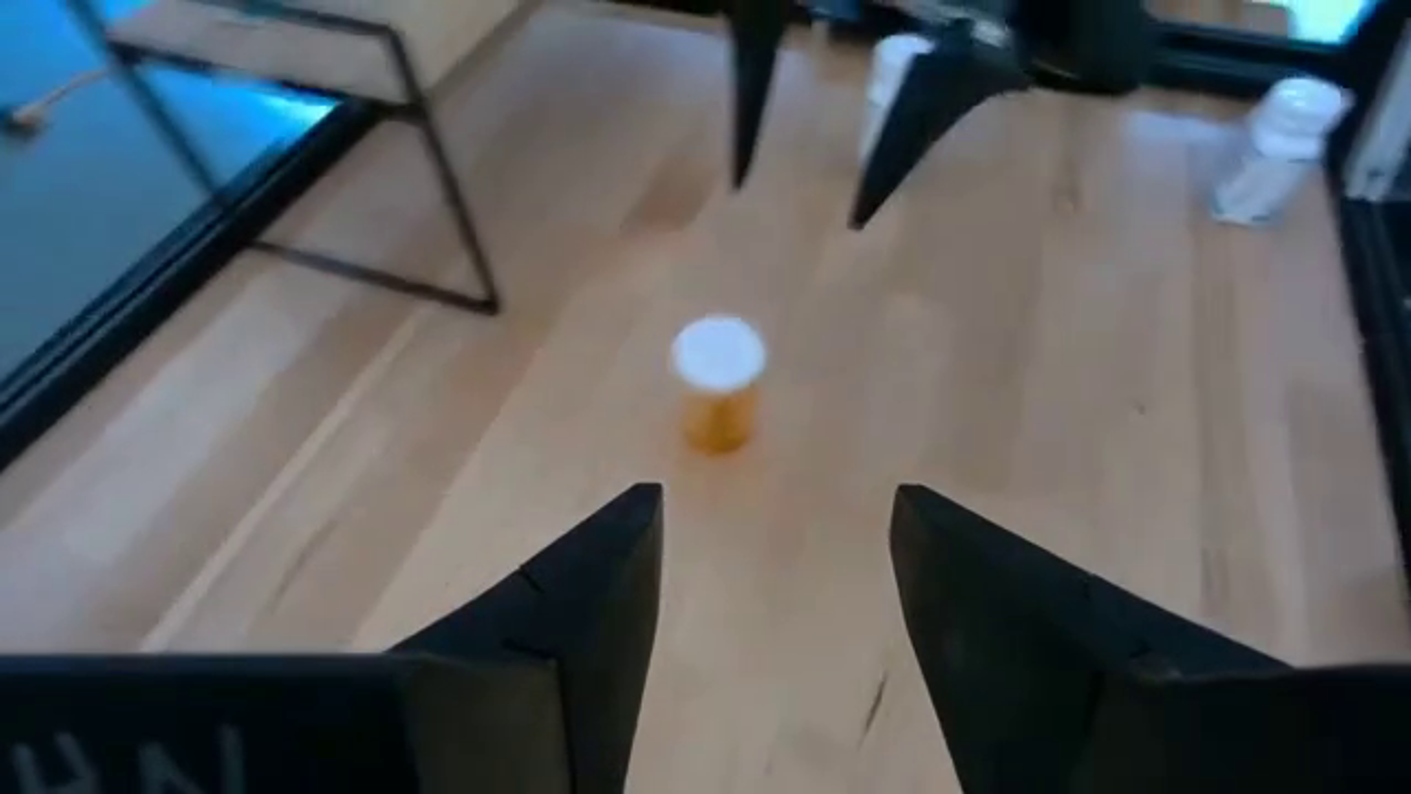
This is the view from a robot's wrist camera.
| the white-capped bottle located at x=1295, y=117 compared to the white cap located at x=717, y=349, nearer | white cap |
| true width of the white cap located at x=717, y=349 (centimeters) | 4.5 |
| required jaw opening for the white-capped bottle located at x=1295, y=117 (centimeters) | 4.7 |
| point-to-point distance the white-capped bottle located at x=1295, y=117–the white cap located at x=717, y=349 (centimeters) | 39.9 |
